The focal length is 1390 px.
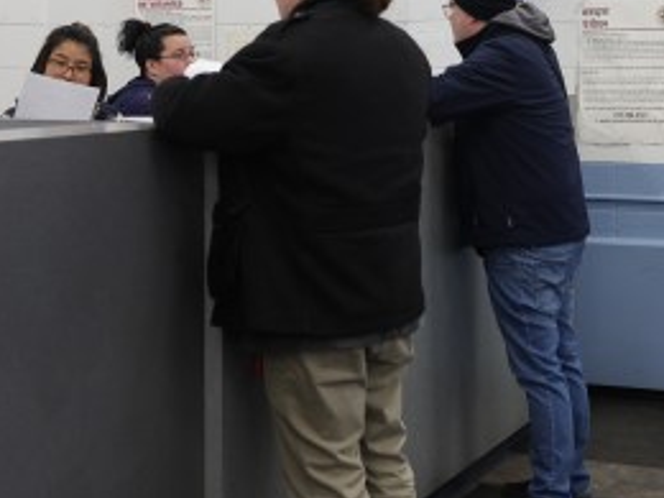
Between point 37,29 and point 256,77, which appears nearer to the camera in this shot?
point 256,77

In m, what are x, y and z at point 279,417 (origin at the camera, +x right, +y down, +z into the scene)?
(-0.10, 0.34, 2.85)

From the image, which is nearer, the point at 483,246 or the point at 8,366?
the point at 8,366

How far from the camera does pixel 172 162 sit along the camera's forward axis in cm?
278

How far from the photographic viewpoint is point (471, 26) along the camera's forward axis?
12.6ft

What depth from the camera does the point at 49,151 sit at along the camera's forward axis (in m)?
2.44

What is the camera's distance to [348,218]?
2730 millimetres

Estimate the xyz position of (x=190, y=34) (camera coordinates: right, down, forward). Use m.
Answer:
(-0.61, -0.93, 6.03)

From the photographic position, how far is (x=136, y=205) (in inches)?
105

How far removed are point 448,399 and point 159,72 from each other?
61.1 inches

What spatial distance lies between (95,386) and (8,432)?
0.83 feet

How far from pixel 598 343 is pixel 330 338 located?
2894 millimetres

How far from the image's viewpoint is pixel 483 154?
383 centimetres

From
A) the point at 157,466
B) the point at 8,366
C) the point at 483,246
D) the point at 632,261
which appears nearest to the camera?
the point at 8,366

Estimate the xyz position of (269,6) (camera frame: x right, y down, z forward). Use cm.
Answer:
(-26, -103, 589)

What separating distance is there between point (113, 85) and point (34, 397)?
13.0ft

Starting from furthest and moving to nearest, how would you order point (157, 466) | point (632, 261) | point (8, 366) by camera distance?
point (632, 261), point (157, 466), point (8, 366)

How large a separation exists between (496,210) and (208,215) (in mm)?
1133

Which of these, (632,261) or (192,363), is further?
(632,261)

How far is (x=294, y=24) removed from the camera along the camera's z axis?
270 centimetres

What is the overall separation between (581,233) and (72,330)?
179cm

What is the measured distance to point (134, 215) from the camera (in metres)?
2.67

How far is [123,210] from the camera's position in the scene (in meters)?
2.63
